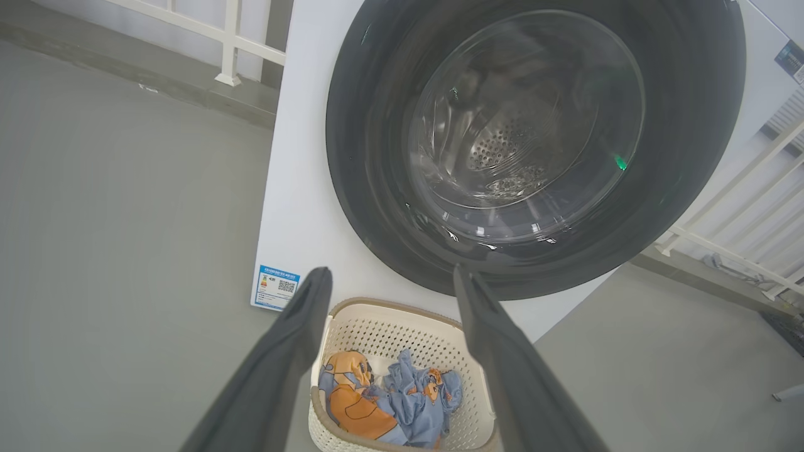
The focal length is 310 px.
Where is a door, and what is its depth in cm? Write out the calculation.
Pixel: (365, 188)
Edge pixels: (326, 150), (725, 150)
Span in pixels = 725 - 326 = 399 px
Physical span ≈ 46.2 cm
Distance from the camera = focal length * physical span / span in pixels = 310 * 46.2 / 399 = 35.9 cm
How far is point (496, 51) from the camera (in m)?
0.354
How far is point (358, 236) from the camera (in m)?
0.468
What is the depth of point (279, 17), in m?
0.896
